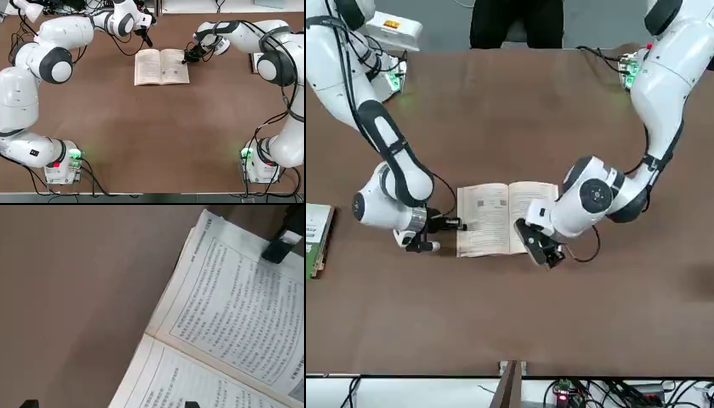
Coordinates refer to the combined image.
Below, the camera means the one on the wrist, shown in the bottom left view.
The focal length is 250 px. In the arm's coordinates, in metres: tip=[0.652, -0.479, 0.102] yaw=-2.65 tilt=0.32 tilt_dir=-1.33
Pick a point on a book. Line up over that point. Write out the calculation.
Book: at (227, 359)
Going straight down, the gripper lands at: (112, 395)
Error right in the picture ≈ 0.117 m
Error up in the picture ≈ 0.032 m
Picture right, in the arm's axes = (cos(yaw), sin(yaw)) = (cos(-2.65), sin(-2.65)) = (-0.882, -0.472)
Picture up, in the arm's axes = (-sin(yaw), cos(yaw)) = (0.472, -0.882)
Move = error right · picture right + error up · picture up = 0.117 · (-0.882, -0.472) + 0.032 · (0.472, -0.882) = (-0.088, -0.083) m
Target = tip + move = (0.652, -0.479) + (-0.088, -0.083) = (0.564, -0.562) m
Length of the move = √((-0.088)² + (-0.083)²) = 0.121 m
Lined up already (within 0.02 m)? 0.121 ≥ 0.02, so no
